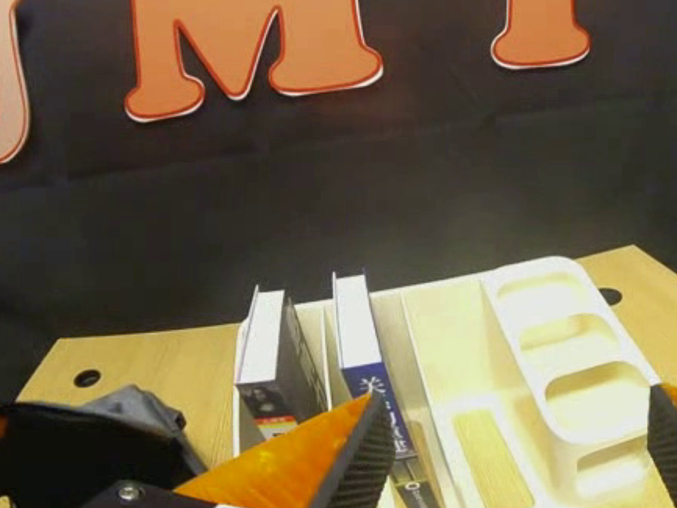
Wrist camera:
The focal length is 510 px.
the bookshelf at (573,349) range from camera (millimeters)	405
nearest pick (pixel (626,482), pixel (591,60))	pixel (626,482)
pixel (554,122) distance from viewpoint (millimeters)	673
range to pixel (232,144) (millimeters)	687
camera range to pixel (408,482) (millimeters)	400
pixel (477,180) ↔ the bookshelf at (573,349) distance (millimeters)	392
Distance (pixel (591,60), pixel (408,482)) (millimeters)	679
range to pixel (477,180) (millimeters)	723
